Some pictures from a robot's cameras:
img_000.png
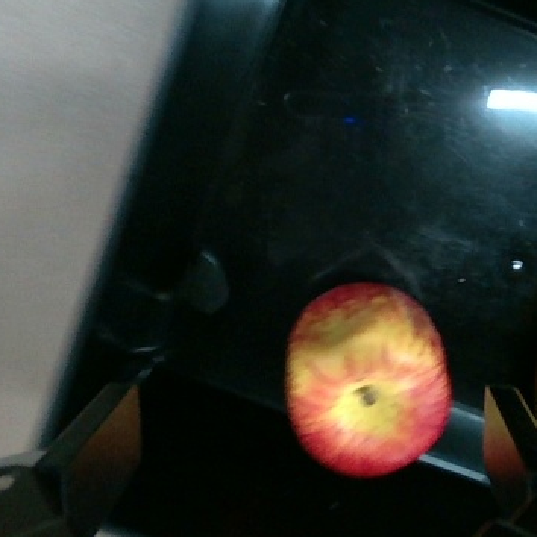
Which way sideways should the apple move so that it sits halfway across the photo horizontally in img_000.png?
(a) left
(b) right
(a) left
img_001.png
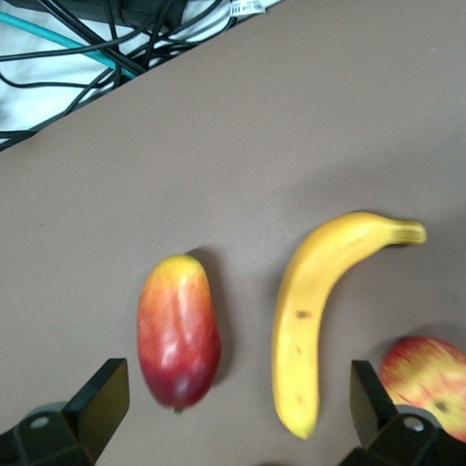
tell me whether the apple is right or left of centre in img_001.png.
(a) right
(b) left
(a) right
